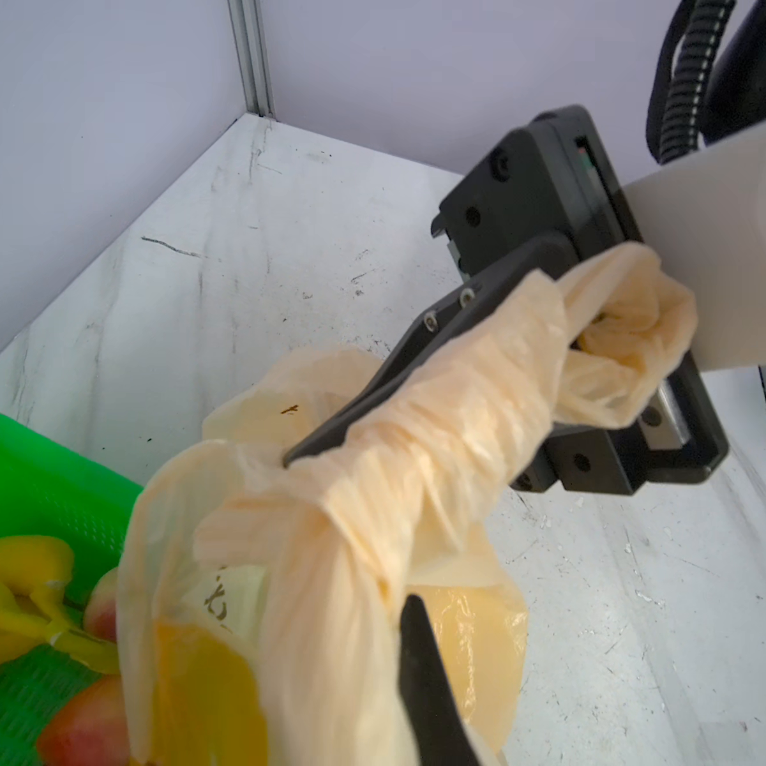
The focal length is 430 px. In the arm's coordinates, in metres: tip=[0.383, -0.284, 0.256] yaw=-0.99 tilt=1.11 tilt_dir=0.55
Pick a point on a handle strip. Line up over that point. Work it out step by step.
Handle strip: pixel (460, 426)
Where the gripper would land: (396, 626)
Gap right in the image ≈ 0.007 m
Gap up in the image ≈ 0.022 m
Image right, in the arm's axes = (cos(yaw), sin(yaw)) = (cos(-0.99), sin(-0.99)) = (0.549, -0.836)
Image up, in the arm's axes = (-sin(yaw), cos(yaw)) = (0.836, 0.549)
Move = gap right · image right + gap up · image up = 0.007 · (0.549, -0.836) + 0.022 · (0.836, 0.549) = (0.022, 0.006) m
New position = tip + move = (0.383, -0.284) + (0.022, 0.006) = (0.405, -0.278) m
Distance to move = √(0.022² + 0.006²) = 0.023 m
Already lined up (within 0.02 m)? 0.023 ≥ 0.02, so no
